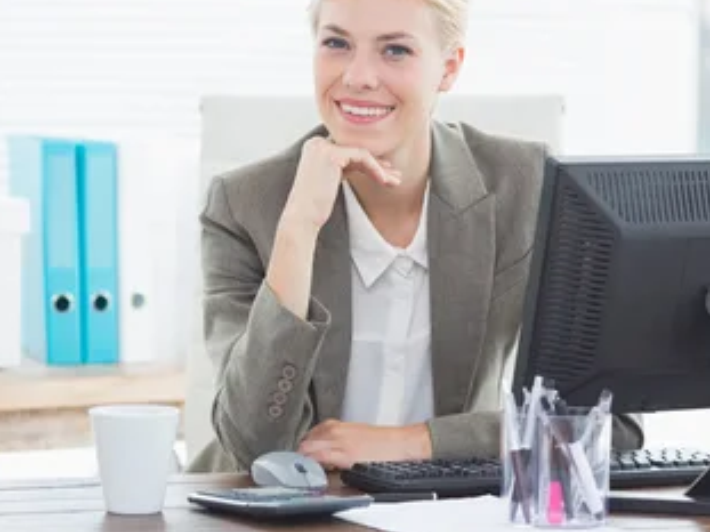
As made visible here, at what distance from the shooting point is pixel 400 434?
3.68m

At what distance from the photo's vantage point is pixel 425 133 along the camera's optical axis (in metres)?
4.15

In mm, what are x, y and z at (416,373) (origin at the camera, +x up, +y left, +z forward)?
(-136, -78, 4076)

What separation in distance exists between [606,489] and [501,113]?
1552 mm

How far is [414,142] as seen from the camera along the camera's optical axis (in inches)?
162

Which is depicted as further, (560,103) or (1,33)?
(1,33)

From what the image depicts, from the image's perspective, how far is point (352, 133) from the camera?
4036 mm

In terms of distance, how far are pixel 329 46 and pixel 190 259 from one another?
1057 mm

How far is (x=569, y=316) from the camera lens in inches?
127

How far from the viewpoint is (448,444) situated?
3709 mm

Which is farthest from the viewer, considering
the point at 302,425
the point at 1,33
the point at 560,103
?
the point at 1,33

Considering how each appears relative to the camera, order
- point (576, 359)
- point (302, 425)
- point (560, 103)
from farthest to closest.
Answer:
point (560, 103) > point (302, 425) > point (576, 359)

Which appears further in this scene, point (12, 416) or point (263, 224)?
point (12, 416)

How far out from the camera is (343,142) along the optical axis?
13.3 feet

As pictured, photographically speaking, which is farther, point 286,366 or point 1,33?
point 1,33

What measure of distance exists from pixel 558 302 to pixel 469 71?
3129mm

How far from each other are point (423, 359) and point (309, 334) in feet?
1.30

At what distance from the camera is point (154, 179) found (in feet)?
16.5

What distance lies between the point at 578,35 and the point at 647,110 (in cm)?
22

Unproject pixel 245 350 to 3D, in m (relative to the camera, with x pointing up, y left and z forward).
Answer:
(-0.10, 0.13, 3.74)

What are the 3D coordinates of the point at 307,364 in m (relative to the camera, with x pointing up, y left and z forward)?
(-0.11, 0.06, 3.71)

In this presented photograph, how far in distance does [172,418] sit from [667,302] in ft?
1.71

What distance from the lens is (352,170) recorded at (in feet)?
13.2
